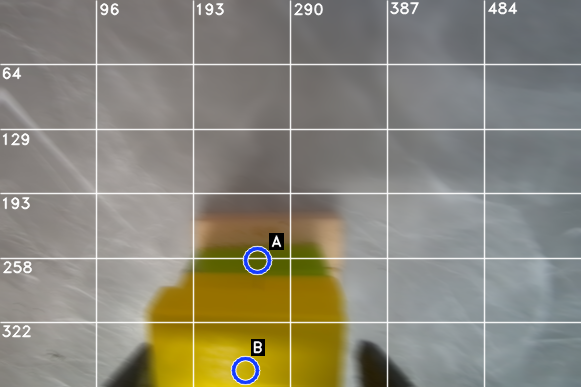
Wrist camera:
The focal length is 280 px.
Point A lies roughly 1.6 inches from the fingertips.
